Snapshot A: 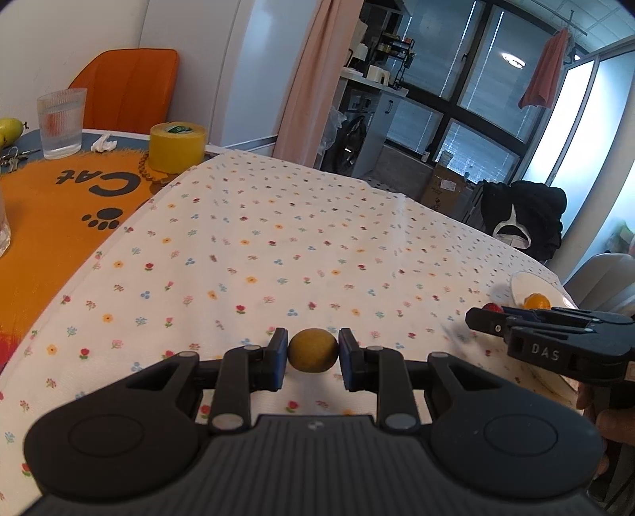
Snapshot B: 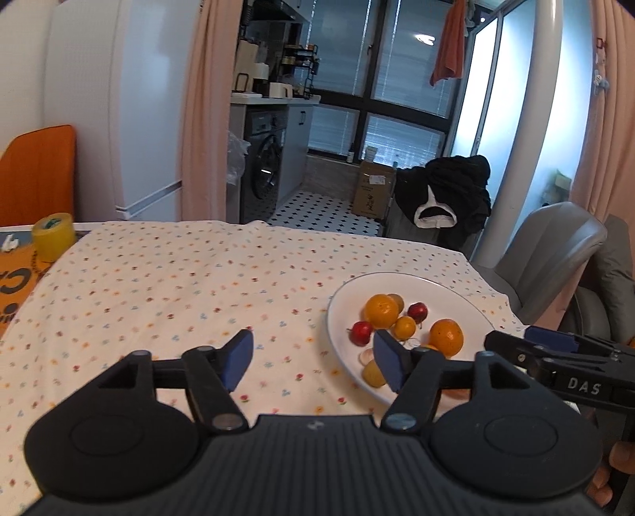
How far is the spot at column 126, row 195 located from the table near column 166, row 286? 27 inches
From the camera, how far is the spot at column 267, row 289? 14 inches
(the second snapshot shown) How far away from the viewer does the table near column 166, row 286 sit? 13 inches
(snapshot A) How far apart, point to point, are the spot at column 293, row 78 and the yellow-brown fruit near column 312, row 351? 43 inches
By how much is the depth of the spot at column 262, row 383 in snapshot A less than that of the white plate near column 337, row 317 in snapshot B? 8 inches
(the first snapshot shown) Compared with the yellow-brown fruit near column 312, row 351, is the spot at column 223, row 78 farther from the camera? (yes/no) yes
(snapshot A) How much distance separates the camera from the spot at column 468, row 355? 9 inches
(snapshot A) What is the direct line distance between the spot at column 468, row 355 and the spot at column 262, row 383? 8 inches
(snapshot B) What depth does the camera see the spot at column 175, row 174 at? 41 inches
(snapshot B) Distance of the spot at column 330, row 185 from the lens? 110 inches
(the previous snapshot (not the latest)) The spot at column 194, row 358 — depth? 4 inches
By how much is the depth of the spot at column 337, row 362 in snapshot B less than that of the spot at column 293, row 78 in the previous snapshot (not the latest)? 26 inches
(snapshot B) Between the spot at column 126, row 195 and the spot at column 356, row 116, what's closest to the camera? the spot at column 126, row 195
